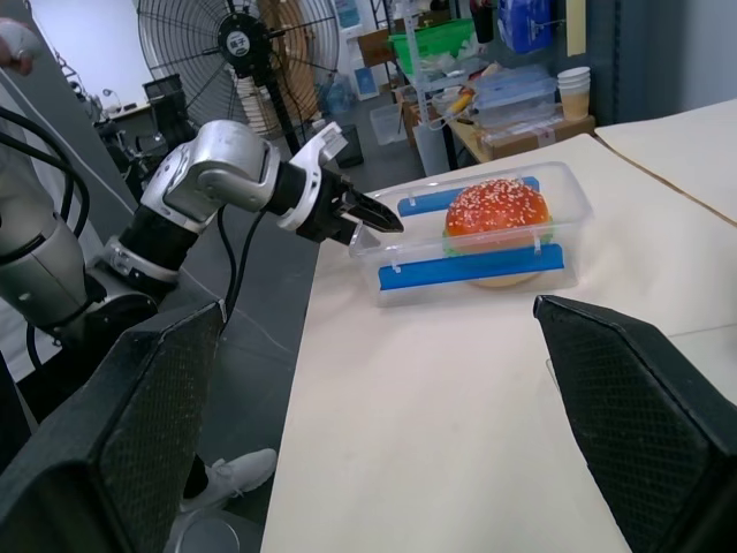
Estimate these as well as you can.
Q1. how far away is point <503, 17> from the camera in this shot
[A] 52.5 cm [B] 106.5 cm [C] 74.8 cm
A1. [B] 106.5 cm

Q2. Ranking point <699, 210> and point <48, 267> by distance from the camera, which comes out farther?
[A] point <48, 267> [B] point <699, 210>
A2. [B] point <699, 210>

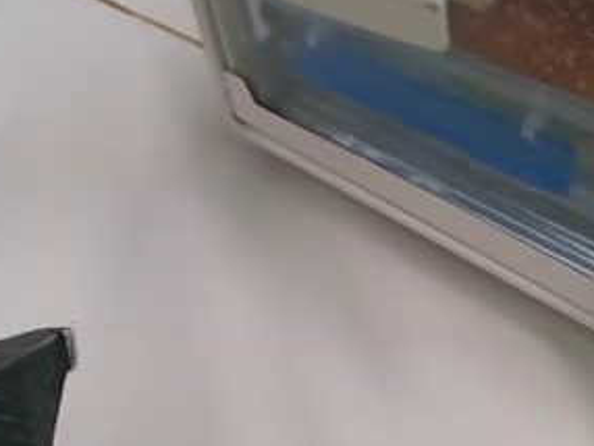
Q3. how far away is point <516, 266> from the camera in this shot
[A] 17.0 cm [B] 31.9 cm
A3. [B] 31.9 cm

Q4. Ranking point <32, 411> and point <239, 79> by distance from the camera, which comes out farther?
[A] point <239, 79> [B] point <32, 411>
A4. [A] point <239, 79>

